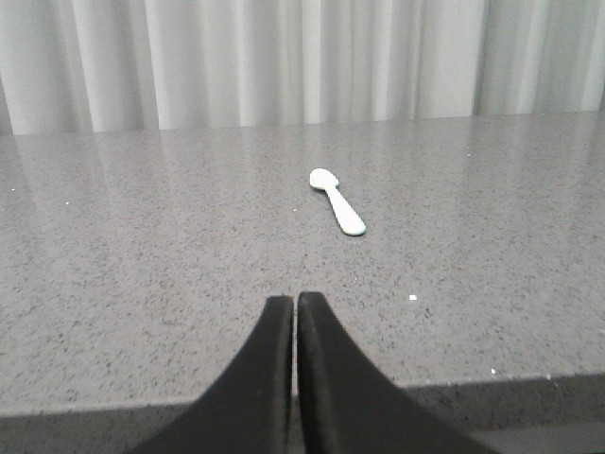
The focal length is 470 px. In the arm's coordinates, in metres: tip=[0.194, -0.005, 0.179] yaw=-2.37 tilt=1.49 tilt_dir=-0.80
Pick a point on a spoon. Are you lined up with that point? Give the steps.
Spoon: at (322, 180)
Going straight down, the gripper lands: below the picture
Error right in the picture ≈ 0.039 m
Error up in the picture ≈ 0.400 m
Picture right, in the arm's axes = (cos(yaw), sin(yaw)) = (cos(-2.37), sin(-2.37)) = (-0.717, -0.697)
Picture up, in the arm's axes = (-sin(yaw), cos(yaw)) = (0.697, -0.717)
Move = error right · picture right + error up · picture up = 0.039 · (-0.717, -0.697) + 0.400 · (0.697, -0.717) = (0.251, -0.314) m
Target = tip + move = (0.194, -0.005) + (0.251, -0.314) = (0.445, -0.319) m
Length of the move = √(0.251² + (-0.314)²) = 0.402 m
Lined up (within 0.02 m)? 0.402 ≥ 0.02, so no
